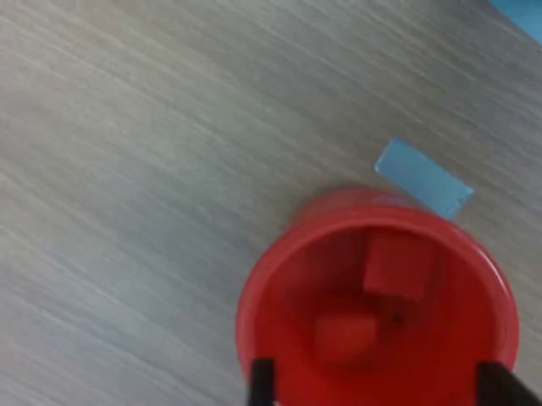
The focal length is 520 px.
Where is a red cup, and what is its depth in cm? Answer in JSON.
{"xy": [377, 309], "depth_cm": 24.5}
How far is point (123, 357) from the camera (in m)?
0.273
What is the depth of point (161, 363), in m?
0.272
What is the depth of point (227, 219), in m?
0.250
